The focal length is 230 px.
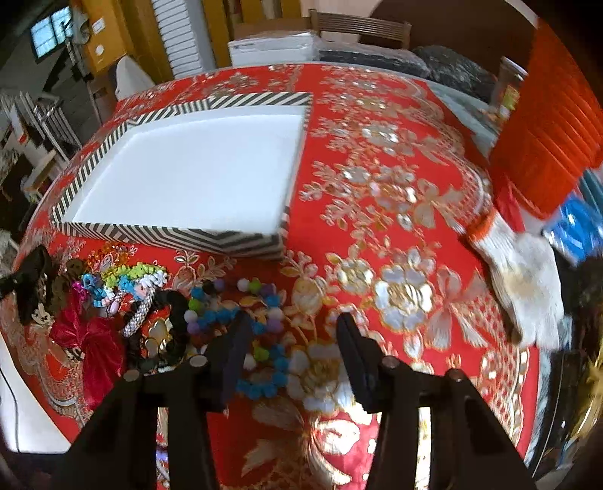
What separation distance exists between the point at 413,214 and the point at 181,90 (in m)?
0.576

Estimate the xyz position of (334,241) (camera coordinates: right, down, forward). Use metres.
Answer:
(0.034, -0.013, 0.178)

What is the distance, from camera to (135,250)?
0.188 m

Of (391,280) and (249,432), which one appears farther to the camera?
(391,280)

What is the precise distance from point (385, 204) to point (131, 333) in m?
0.238

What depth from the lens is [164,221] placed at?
198 millimetres

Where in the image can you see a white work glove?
[524,271]

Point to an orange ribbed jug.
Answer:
(554, 113)

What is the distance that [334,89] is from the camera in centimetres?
32.5

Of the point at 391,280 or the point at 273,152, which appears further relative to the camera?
the point at 273,152

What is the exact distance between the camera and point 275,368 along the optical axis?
0.436ft

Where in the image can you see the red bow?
(87, 339)

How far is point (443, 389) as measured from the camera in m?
0.061

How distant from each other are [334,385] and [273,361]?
0.139 ft

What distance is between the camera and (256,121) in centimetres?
26.8

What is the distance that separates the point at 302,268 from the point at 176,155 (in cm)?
22.3

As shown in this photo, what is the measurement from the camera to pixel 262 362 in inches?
5.41

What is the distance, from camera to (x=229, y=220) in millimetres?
190

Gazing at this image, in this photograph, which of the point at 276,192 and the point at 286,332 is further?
the point at 276,192

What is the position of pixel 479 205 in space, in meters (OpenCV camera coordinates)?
(0.209, -0.058, 0.188)
